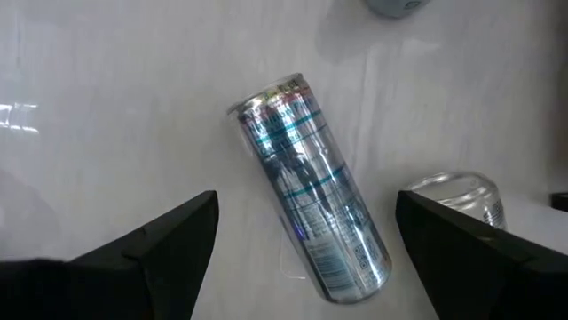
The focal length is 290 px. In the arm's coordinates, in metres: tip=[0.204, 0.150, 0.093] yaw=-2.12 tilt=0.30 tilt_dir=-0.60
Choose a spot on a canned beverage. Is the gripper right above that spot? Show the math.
Canned beverage: pixel (326, 219)
Where the gripper would land: (299, 186)
Error right in the image ≈ 0.016 m
Error up in the image ≈ -0.018 m
Image right, in the arm's axes = (cos(yaw), sin(yaw)) = (cos(-2.12), sin(-2.12)) = (-0.522, -0.853)
Image up, in the arm's axes = (-sin(yaw), cos(yaw)) = (0.853, -0.522)
Move = error right · image right + error up · image up = 0.016 · (-0.522, -0.853) + (-0.018) · (0.853, -0.522) = (-0.024, -0.004) m
Target = tip + move = (0.204, 0.150) + (-0.024, -0.004) = (0.180, 0.146) m
Distance to move = √((-0.024)² + (-0.004)²) = 0.024 m
Lined up (within 0.02 m)? 0.024 ≥ 0.02, so no
